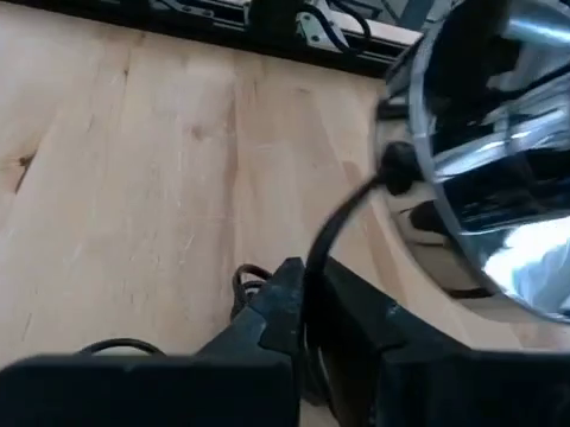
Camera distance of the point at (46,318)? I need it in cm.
around 17.6 cm
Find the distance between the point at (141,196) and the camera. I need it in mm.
around 239 mm
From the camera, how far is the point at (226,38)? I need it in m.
around 0.393 m
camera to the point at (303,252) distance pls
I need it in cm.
around 24.6 cm
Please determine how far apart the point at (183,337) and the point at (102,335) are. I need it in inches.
around 1.5 in
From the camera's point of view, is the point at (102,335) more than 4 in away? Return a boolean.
true
